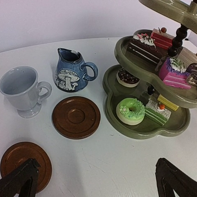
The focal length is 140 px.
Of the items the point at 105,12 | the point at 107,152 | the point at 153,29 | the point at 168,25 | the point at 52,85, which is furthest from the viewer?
the point at 168,25

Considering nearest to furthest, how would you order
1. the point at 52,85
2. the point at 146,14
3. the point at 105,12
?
the point at 52,85, the point at 105,12, the point at 146,14

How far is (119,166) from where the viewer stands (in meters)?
0.257

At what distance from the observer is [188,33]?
76.1 centimetres

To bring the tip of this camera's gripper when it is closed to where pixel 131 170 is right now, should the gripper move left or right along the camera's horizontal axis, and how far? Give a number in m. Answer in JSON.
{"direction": "right", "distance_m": 0.067}

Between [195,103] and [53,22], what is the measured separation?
532 mm

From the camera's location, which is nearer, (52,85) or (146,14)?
(52,85)

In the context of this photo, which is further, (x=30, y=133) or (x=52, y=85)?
(x=52, y=85)

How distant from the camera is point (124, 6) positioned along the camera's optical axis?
50.3 cm

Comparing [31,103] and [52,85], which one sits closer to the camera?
[31,103]

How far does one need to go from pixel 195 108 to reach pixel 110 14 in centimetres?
49.3

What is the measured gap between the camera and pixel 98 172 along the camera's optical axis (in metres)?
0.246

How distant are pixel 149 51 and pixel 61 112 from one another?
231 millimetres

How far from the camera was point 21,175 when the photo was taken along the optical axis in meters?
0.069

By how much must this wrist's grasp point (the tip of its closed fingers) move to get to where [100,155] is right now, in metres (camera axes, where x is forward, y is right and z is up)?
(0.174, 0.006, -0.065)

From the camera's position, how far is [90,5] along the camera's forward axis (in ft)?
1.519

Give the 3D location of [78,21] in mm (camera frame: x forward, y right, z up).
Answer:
(504, -81, 312)

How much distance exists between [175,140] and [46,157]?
0.300 m

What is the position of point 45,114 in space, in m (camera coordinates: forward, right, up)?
(0.314, -0.127, -0.038)

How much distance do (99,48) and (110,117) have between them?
1.019 feet

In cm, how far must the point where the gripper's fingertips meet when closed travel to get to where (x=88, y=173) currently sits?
17.6

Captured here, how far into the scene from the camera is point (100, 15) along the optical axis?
1.678ft

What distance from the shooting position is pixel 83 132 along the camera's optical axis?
0.288 m

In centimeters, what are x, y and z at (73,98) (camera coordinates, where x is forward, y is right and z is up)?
(33.8, -6.1, -0.1)

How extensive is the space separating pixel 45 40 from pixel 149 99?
0.463m

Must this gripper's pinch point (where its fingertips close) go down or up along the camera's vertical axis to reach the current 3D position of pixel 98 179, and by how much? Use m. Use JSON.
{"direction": "down", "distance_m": 0.103}

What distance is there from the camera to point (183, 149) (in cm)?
28.7
